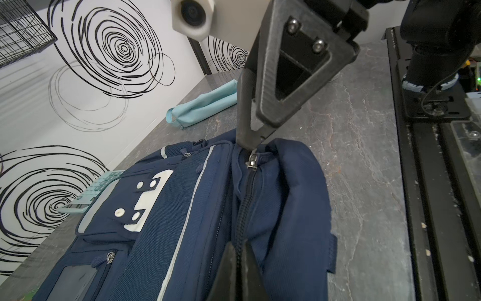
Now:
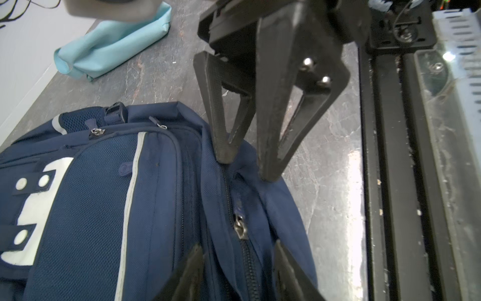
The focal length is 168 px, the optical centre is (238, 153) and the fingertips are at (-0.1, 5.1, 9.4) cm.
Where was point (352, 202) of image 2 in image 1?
[396, 238]
